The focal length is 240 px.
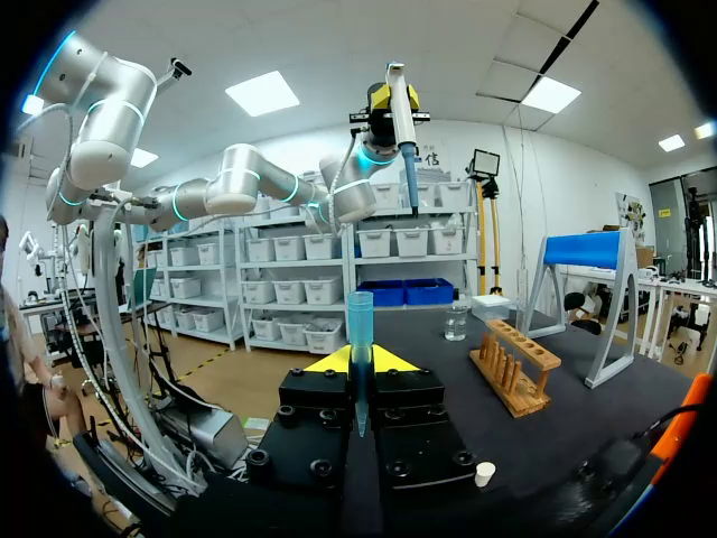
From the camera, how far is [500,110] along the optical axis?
6.679 ft

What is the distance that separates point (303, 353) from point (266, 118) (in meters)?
2.70

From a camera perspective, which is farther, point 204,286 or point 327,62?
point 204,286

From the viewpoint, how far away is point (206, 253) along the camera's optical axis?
2287mm

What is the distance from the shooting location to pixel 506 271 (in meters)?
2.41

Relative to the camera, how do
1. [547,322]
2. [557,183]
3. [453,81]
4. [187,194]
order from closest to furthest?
1. [187,194]
2. [547,322]
3. [453,81]
4. [557,183]

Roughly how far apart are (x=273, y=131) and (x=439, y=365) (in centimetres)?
316.1

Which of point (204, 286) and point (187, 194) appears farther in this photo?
point (204, 286)

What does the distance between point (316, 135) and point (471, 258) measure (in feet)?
7.57

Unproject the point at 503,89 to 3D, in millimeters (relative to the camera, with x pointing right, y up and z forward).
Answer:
(1453, 1794, 1628)

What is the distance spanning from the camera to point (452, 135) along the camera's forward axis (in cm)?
244.9

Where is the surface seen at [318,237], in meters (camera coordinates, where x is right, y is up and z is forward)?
(-0.410, 0.231, 2.137)

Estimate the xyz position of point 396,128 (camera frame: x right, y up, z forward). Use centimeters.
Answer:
(4.1, 16.8, 26.2)

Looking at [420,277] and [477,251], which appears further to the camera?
[420,277]

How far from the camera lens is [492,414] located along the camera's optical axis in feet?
0.86

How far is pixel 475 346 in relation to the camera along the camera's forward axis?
519mm

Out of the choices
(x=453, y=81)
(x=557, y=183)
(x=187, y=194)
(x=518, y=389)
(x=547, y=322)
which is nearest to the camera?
(x=518, y=389)

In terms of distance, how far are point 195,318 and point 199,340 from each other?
29.2 centimetres

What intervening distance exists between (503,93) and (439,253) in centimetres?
193.6

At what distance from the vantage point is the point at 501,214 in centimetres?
240.1

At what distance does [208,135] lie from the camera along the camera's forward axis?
229.2 centimetres

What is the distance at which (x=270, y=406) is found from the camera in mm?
1322

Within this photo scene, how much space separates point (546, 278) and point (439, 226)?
1.80 metres
